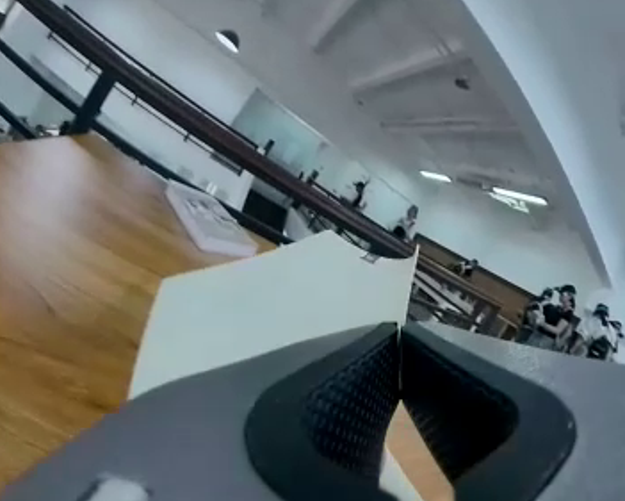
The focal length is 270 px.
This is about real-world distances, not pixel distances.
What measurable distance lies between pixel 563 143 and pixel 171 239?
2.346 m

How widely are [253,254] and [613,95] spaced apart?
138.91 inches

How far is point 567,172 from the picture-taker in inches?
55.17

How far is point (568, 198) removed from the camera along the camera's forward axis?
1669 millimetres

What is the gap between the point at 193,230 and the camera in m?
0.647

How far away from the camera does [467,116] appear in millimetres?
3909

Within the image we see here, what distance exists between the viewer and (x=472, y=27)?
2.906ft

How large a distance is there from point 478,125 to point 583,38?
9.256 feet

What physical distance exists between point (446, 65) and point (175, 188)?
161.47 inches

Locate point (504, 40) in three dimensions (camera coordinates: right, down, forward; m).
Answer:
(0.975, -1.126, 0.898)

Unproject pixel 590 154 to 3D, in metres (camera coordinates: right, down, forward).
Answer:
(2.447, -0.772, 1.449)

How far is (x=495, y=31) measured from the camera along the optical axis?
0.871 meters

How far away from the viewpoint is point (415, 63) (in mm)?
3451

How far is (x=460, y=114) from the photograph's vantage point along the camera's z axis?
4009 mm

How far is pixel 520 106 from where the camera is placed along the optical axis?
1.157m

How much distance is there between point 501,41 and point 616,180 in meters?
2.802

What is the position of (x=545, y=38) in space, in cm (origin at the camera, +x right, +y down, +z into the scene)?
(143.2, -135.4, 93.3)

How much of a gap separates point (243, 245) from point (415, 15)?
390.7cm
